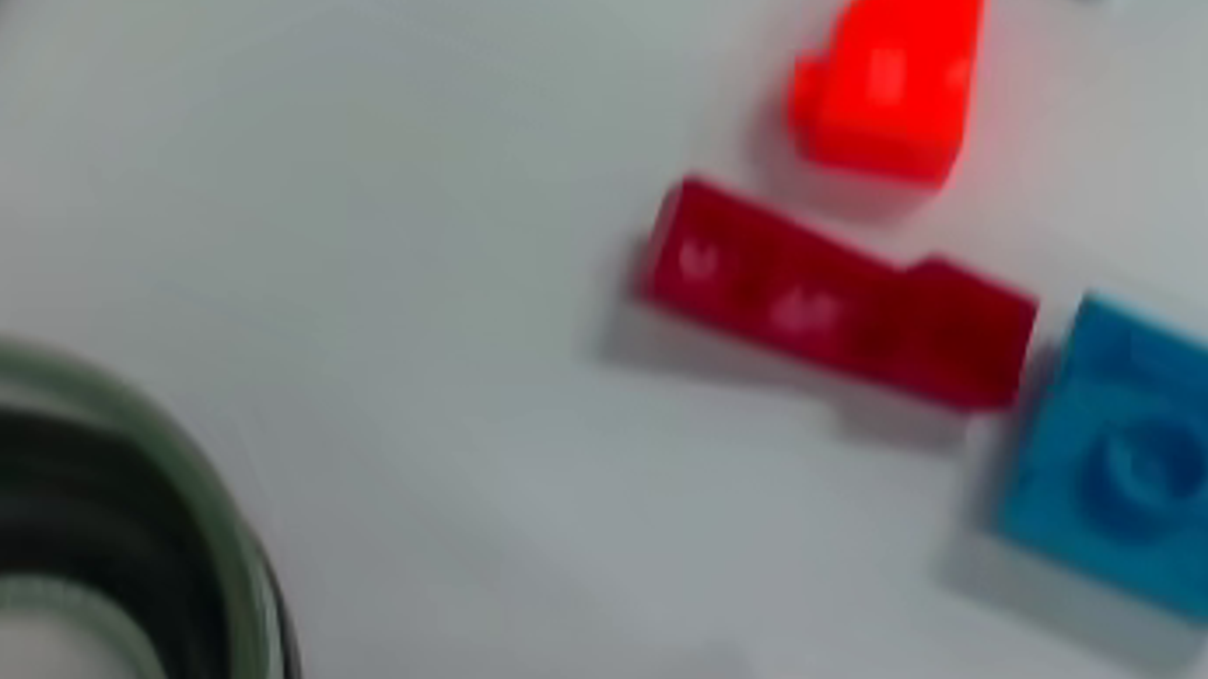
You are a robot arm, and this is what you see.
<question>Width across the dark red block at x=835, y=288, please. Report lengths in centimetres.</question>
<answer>1.6cm</answer>
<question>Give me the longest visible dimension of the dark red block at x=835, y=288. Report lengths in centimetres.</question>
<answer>4.9cm</answer>
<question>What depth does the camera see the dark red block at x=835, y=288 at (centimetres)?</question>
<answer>27.2cm</answer>
